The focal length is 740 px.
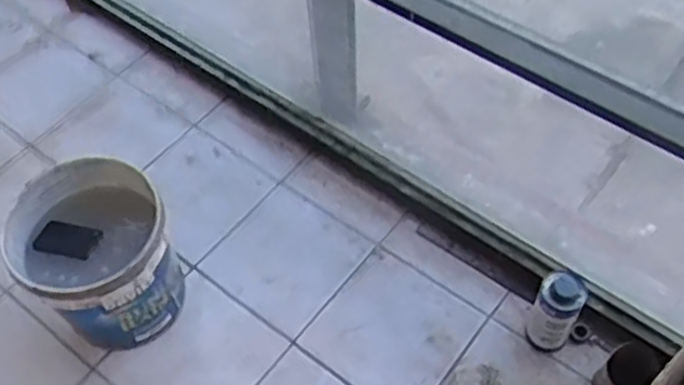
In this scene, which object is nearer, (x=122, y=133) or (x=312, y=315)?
(x=312, y=315)

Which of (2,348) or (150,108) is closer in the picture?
(2,348)

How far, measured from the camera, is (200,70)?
2126 millimetres

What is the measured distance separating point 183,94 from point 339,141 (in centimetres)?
55.5

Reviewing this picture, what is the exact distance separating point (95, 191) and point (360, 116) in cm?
66.5

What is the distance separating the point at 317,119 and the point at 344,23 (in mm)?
336

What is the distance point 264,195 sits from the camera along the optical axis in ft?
6.15

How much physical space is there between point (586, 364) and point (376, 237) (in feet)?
1.78

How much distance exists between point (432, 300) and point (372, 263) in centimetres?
16.7

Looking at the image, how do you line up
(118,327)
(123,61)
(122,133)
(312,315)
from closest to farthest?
(118,327) → (312,315) → (122,133) → (123,61)

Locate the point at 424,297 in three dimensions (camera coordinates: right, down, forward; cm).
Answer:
(18.4, 23.6, 165.9)

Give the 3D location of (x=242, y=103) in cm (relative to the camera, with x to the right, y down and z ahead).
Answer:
(-26.6, -23.8, 198.4)

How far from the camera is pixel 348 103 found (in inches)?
71.04

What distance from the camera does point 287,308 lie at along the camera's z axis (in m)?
1.68

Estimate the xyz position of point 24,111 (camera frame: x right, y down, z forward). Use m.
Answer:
(-0.909, -0.230, 2.128)

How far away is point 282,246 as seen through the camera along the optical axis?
1.78m

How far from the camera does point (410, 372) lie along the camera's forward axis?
155.9 cm

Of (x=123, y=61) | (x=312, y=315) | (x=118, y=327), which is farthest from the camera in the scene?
(x=123, y=61)

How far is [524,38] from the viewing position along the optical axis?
1.23 meters

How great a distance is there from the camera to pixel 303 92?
6.670 ft

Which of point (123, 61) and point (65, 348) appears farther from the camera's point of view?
point (123, 61)

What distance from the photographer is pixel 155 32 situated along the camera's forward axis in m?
2.23

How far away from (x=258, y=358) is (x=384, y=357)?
0.27m
